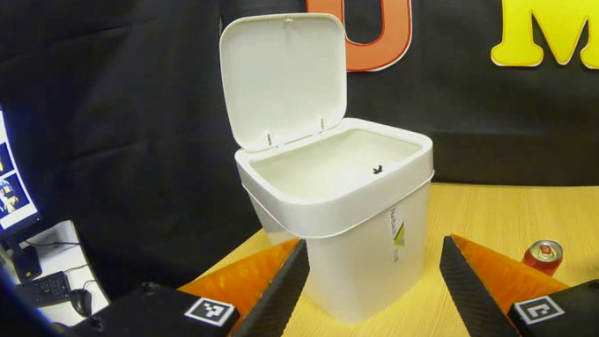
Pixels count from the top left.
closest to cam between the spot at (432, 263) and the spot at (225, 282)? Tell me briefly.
The spot at (225, 282) is closest.

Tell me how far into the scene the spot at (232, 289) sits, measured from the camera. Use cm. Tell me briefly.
Roughly 10.5 cm.

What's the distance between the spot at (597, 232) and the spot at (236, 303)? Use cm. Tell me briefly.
~65.7 cm

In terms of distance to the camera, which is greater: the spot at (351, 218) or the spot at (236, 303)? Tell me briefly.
I think the spot at (351, 218).

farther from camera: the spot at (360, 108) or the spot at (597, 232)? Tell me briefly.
The spot at (360, 108) is deeper.

